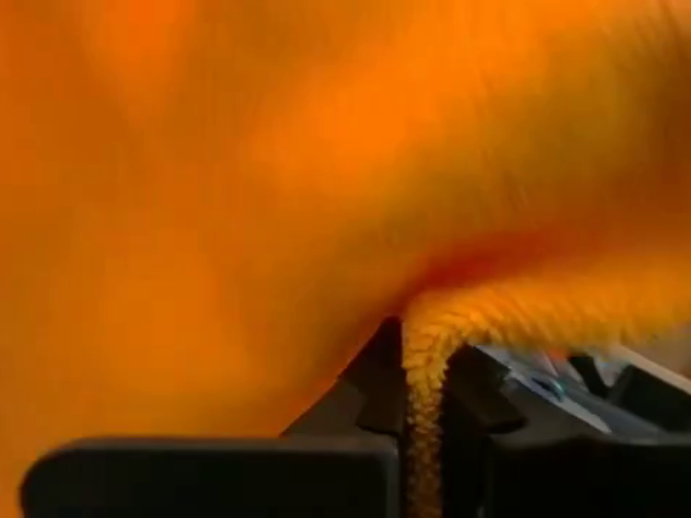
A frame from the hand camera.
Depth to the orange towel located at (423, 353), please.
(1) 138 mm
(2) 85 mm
2
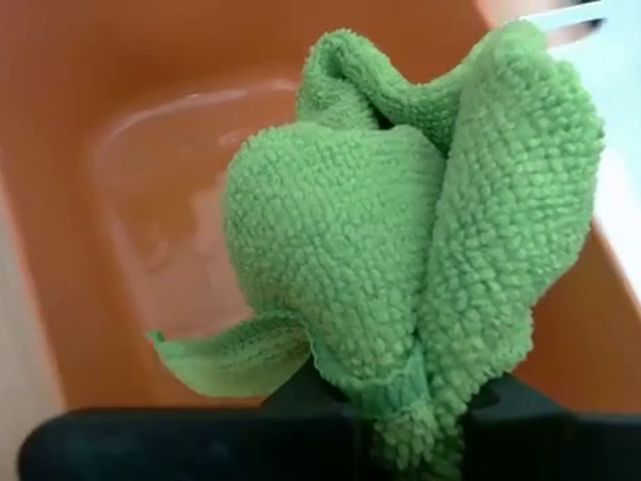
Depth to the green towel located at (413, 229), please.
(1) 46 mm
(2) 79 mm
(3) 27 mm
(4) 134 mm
2
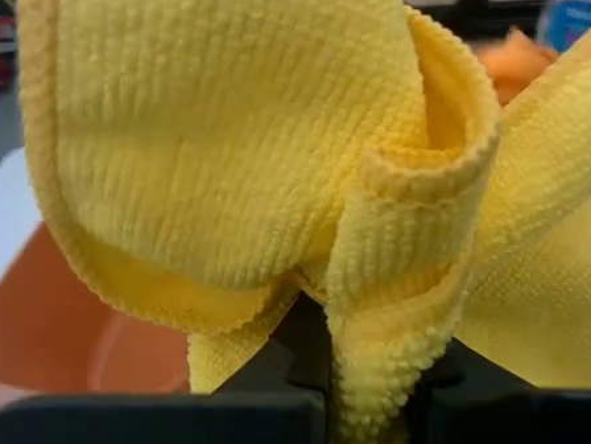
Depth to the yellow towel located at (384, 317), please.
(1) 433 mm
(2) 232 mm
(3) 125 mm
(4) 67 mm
4
